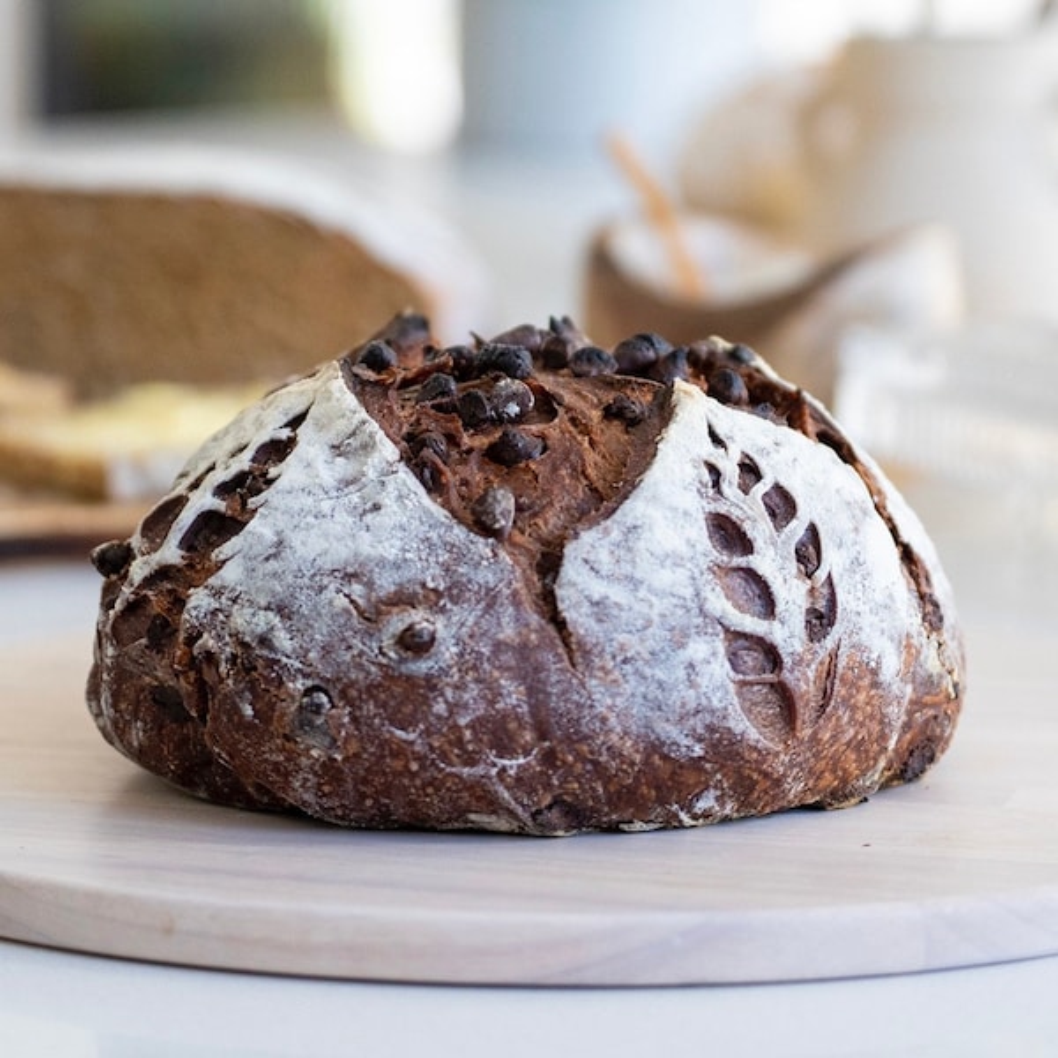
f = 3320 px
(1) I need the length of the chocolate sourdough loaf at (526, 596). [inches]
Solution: 7.5 inches
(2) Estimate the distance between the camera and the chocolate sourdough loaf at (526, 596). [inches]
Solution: 28.7 inches
